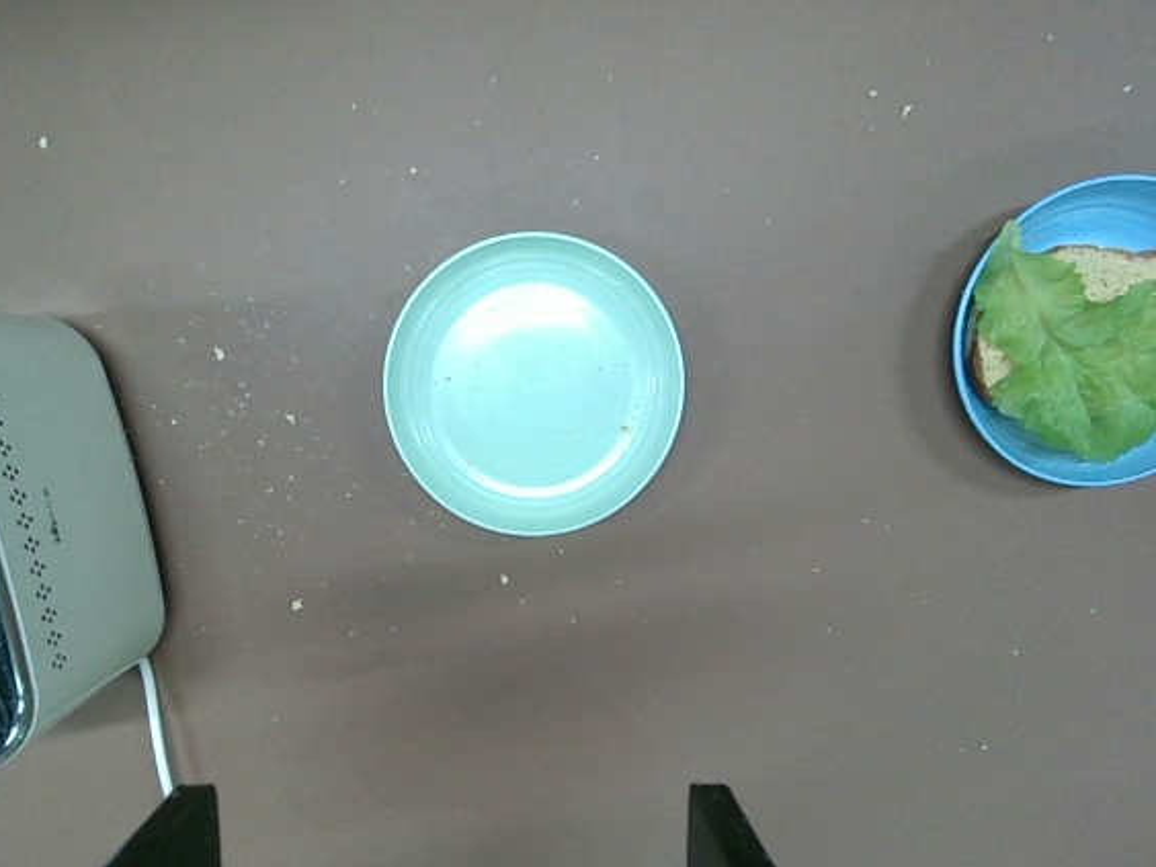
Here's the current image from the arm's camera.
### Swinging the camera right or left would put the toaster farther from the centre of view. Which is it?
Right

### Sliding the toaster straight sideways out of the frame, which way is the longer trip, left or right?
Right

